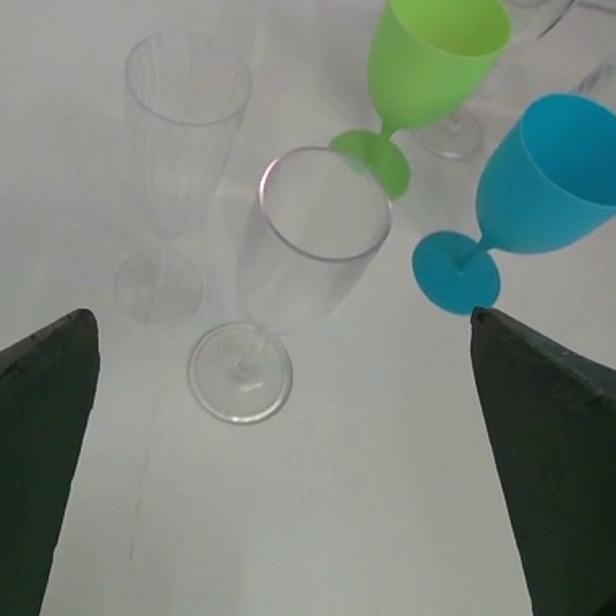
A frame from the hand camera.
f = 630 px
From the end effector fingertips to the blue plastic goblet at 569,165 it is 12.7 inches.
Measured against the claw, the green plastic goblet at 443,28 lies right.
